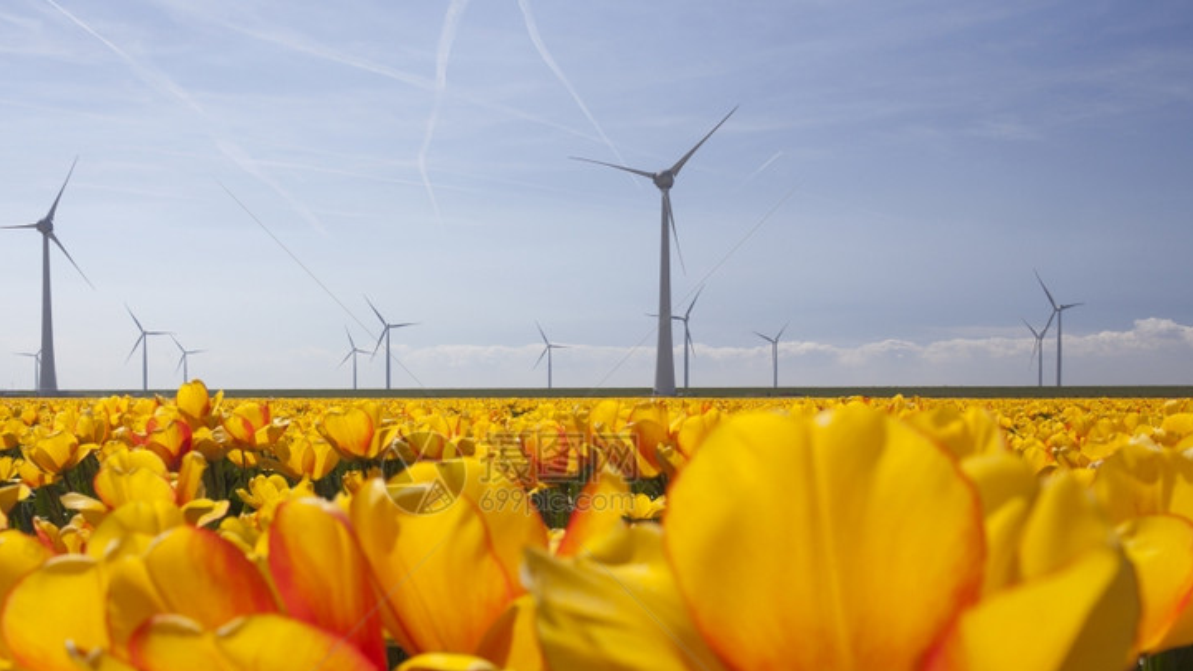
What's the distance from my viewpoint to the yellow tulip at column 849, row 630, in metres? The camera is 0.237 metres from the yellow tulip at column 849, row 630.
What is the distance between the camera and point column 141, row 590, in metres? I'd estimate 0.282 metres.
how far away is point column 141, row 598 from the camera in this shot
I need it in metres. That's 0.282 metres.
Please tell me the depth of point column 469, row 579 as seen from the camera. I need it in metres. Around 0.293 metres.
